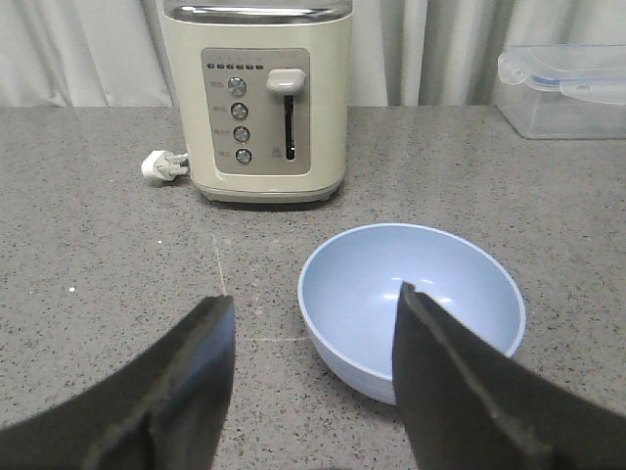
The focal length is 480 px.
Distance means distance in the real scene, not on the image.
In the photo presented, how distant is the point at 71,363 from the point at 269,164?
21.1 cm

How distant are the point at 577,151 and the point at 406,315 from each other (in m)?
0.535

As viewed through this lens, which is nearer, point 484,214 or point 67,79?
point 484,214

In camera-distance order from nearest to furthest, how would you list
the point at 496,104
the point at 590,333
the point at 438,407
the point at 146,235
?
1. the point at 438,407
2. the point at 590,333
3. the point at 146,235
4. the point at 496,104

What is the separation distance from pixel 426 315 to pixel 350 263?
0.801 ft

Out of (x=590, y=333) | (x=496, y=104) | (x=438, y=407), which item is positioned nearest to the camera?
(x=438, y=407)

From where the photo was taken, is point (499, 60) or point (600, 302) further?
point (499, 60)

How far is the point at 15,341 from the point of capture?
0.332 metres

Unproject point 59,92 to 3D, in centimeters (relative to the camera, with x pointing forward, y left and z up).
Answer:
(65.5, 34.5, 16.3)

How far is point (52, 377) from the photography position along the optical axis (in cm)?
30.9

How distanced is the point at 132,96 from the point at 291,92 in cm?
37.9

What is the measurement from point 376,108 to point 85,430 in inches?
24.85

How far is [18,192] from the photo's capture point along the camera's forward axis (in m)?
0.486

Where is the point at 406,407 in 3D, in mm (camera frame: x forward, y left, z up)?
(108, -21, -44)

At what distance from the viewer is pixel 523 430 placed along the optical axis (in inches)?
2.56

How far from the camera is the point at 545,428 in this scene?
6.5cm

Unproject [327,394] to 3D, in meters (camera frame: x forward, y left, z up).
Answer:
(0.299, -0.008, -0.112)

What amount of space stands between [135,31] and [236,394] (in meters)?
0.486

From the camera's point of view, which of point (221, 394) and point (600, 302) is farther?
point (600, 302)

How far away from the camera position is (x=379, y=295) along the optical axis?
1.152ft

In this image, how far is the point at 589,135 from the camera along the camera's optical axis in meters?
0.570

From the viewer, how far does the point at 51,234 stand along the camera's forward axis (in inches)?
16.94

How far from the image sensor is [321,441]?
0.275m
